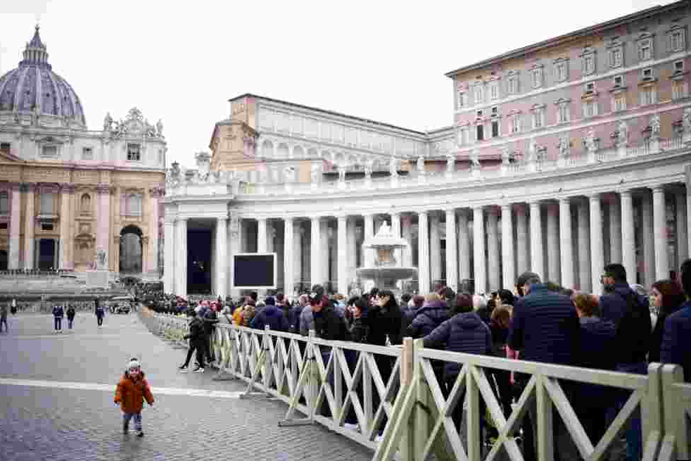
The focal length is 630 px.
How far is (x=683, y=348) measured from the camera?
5.65 m

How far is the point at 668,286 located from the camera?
7734 millimetres

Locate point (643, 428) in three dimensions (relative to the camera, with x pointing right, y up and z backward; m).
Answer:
(2.20, -1.46, -4.64)

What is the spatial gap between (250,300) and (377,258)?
53.3ft

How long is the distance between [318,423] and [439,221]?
5042cm

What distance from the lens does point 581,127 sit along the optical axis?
62506mm

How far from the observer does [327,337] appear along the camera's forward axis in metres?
11.1

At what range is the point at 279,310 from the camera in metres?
15.4

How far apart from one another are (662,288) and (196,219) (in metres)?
56.7

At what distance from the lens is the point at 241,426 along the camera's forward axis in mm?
11416

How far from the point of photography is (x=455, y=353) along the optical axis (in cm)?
699

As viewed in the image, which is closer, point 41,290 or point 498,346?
point 498,346

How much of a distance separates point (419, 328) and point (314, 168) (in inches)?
1941

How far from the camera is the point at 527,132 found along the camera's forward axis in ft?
220

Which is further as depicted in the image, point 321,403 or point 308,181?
point 308,181

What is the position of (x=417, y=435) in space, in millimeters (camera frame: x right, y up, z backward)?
(898, -2548, -7830)

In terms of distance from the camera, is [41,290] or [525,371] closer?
[525,371]

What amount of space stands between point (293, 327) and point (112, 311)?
5607 cm

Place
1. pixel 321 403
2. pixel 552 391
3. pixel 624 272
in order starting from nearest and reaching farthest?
pixel 552 391 < pixel 624 272 < pixel 321 403

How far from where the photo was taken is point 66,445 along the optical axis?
32.6 feet

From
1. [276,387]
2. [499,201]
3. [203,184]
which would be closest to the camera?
[276,387]

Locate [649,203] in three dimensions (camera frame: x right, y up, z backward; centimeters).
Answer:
(2234, 197, -4634)

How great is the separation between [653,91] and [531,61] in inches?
535
